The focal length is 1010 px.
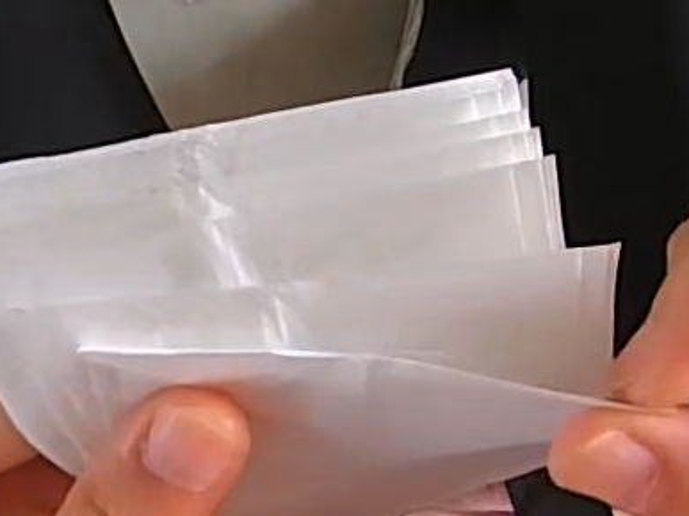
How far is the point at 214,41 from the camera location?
2.893 feet

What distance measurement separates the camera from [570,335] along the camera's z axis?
134mm

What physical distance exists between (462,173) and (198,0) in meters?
0.788

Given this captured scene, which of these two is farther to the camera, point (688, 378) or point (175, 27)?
point (175, 27)

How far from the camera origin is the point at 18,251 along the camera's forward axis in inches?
5.11

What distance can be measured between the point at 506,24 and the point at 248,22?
0.479m

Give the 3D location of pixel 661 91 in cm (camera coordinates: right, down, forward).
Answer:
(12.6, -6.6, 39.2)

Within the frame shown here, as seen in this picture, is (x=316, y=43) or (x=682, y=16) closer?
(x=682, y=16)

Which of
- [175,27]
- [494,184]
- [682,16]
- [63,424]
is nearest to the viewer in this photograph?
[494,184]

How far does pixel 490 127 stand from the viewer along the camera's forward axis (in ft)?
0.407

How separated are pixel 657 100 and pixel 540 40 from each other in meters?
0.061

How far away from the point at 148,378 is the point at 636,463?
0.216ft

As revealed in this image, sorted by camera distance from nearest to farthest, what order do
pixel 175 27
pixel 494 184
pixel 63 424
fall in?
pixel 494 184
pixel 63 424
pixel 175 27

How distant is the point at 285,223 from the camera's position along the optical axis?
12.8 centimetres

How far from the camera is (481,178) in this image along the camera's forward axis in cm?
12.2

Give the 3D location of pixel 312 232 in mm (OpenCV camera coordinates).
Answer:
(-4, -3, 128)

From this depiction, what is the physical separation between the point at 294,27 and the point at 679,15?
0.547 metres

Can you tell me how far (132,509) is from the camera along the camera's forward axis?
0.466 feet

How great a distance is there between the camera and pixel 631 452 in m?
0.128

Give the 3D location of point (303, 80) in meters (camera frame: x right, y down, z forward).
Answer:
(-0.037, -0.162, 0.922)

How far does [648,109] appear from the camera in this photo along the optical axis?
0.394 metres

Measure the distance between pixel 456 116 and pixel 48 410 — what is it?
0.070m

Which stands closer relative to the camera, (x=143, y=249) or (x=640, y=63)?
(x=143, y=249)
